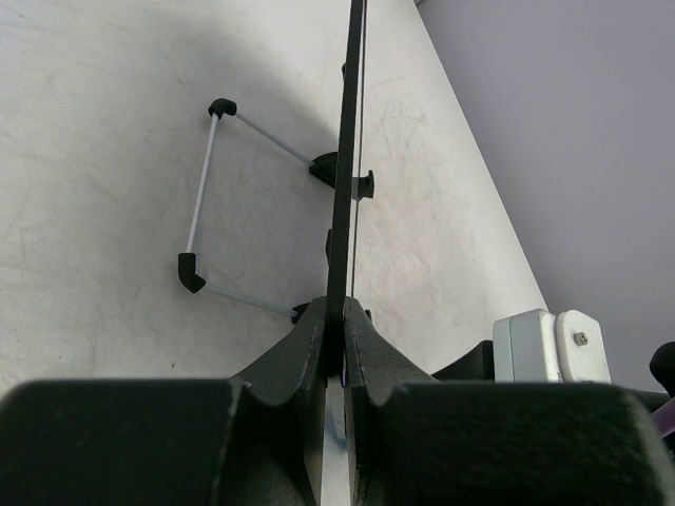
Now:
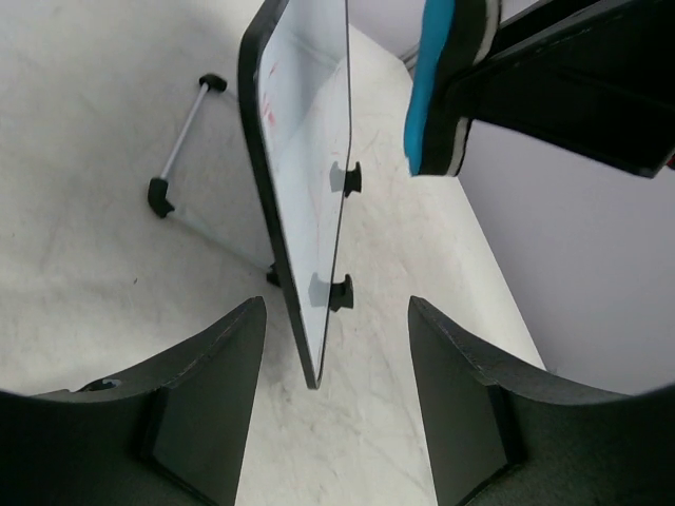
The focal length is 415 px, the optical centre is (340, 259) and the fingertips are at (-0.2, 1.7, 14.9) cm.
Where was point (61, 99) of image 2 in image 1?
[73, 189]
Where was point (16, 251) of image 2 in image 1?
[66, 372]
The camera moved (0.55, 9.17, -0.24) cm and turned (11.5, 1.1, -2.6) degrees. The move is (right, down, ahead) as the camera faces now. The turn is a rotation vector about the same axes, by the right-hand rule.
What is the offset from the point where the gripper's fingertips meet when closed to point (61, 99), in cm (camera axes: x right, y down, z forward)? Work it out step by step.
Same point in image 1: (73, 189)
Lens distortion: small
With the camera's turn undone = (73, 189) rotated by (-11.5, -1.1, 2.6) degrees = (68, 260)
Disparity in y = 260 - 99 = 161 px
Pixels from centre = 260 - 259 = 1 px
Depth = (focal length · move down - pixels from centre · move ahead) / disparity = (415 · 9.17 - 1 · (-0.24)) / 161 = (3805.55 - (-0.24)) / 161 = 3805.79 / 161 = 23.6 cm
Right of the camera ≈ -16.1 cm
Down from the camera ≈ -9.3 cm
Offset = (right, down, depth) - fingertips = (-16.1, -9.3, 23.6) - (-0.2, 1.7, 14.9) = (-15.9, -11.0, 8.7) cm
Between the fingers? no
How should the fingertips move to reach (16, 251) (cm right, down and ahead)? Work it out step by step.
Same point in image 1: (66, 372)
Lens distortion: small
With the camera's turn undone = (66, 372) rotated by (-11.5, -1.1, 2.6) degrees = (25, 456)
Disparity in y = 456 - 251 = 205 px
Pixels from centre = 456 - 259 = 197 px
Depth = (focal length · move down - pixels from centre · move ahead) / disparity = (415 · 9.17 - 197 · (-0.24)) / 205 = (3805.55 - (-47.28)) / 205 = 3852.83 / 205 = 18.8 cm
Right of the camera ≈ -14.9 cm
Down from the camera ≈ -0.4 cm
Offset = (right, down, depth) - fingertips = (-14.9, -0.4, 18.8) - (-0.2, 1.7, 14.9) = (-14.7, -2.1, 3.9) cm
Between the fingers? no
